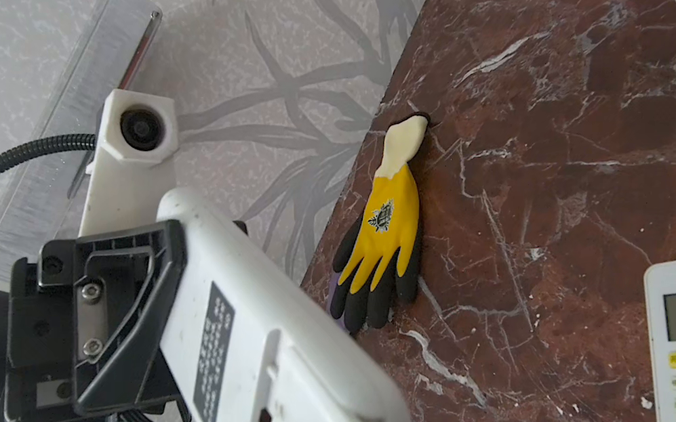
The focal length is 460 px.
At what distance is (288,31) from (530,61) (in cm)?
38.8

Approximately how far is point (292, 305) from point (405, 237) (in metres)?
0.391

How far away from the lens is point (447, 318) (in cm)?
41.7

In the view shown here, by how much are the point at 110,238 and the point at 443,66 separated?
19.47 inches

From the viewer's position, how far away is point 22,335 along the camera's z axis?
0.593ft

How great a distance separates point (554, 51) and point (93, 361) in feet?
1.422

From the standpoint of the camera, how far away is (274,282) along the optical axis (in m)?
0.112

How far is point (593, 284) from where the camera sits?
0.316m

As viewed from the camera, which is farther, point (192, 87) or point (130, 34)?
point (192, 87)

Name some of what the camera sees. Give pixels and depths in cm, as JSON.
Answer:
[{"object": "glove", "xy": [386, 231], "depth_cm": 50.7}]

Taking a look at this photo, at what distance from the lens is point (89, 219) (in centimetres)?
22.1

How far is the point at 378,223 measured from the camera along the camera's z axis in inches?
20.80

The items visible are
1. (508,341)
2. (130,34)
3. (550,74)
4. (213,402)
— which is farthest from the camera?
(130,34)

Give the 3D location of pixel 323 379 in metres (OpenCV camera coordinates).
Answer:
(-0.003, 0.029, 0.085)

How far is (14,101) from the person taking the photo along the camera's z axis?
584 mm

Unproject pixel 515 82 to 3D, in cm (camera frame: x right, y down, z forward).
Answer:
(17.6, -11.9, 45.7)

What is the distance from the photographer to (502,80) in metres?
0.476

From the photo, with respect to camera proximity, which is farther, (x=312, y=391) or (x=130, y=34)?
(x=130, y=34)
